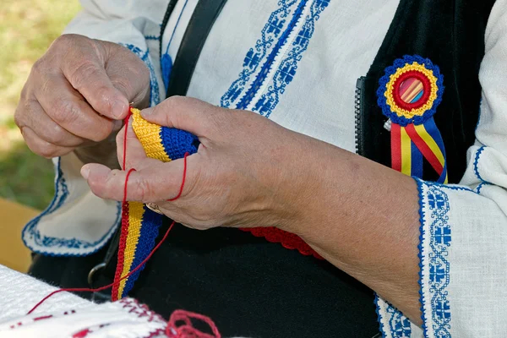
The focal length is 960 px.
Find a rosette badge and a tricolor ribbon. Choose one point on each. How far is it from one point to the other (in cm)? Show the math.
Rosette badge: at (414, 115), depth ≈ 67.9 cm
Tricolor ribbon: at (137, 211), depth ≈ 70.3 cm
Gap across the image ≈ 21.1 cm
Depth gap = 70.3 - 67.9 = 2.4 cm
Straight-line distance = √(gap across the image² + depth gap²) = √(21.1² + 2.4²) = 21.2 cm
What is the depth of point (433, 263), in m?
0.628
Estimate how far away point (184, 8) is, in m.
0.763
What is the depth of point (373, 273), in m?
0.649
